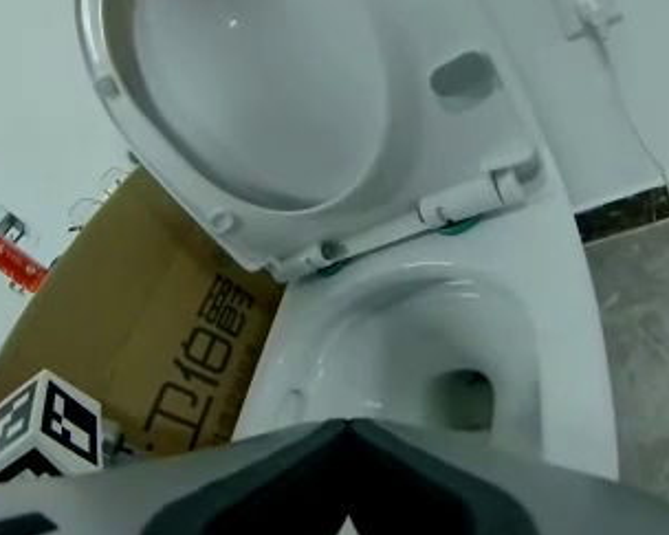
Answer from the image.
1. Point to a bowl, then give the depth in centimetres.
(399, 337), 40.5 centimetres
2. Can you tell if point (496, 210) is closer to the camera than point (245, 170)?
yes
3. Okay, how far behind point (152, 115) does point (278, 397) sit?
5.9 centimetres
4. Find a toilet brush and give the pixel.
can't see any toilet brush
